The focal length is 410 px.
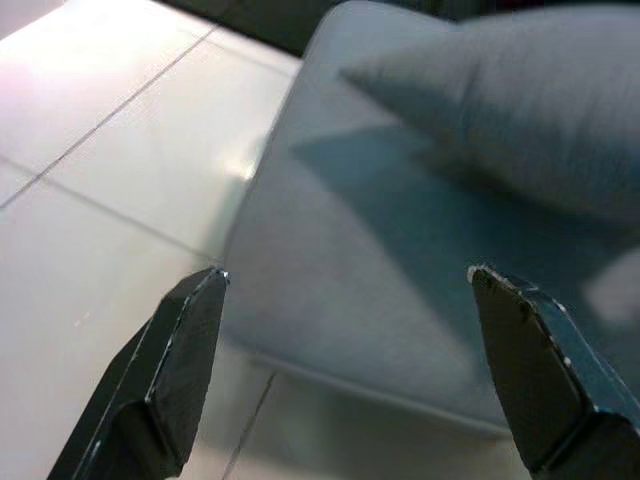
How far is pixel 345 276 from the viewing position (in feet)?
1.09

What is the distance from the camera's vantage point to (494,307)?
9.7 centimetres

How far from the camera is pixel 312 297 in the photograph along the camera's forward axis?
0.32 meters

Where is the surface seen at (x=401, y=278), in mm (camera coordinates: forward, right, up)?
(333, 66, -33)

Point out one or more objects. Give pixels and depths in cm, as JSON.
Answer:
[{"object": "ottoman", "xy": [380, 280], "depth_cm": 33.2}, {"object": "pillow", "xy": [539, 121], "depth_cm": 26.2}]

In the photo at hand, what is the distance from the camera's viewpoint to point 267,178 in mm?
392

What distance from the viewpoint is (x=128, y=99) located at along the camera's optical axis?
37.50 inches

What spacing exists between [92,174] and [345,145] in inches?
25.27

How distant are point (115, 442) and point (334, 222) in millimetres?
301

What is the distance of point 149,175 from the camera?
848mm

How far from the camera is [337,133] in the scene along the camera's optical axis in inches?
16.38

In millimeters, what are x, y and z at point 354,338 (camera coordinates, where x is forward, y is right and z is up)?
(312, 26, -76)

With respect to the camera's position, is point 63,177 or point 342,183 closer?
point 342,183

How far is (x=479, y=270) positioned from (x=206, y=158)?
2.819 ft

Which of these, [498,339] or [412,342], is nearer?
[498,339]

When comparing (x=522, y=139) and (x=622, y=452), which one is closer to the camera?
(x=622, y=452)

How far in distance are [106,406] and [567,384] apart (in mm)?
75

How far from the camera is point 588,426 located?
0.06 m
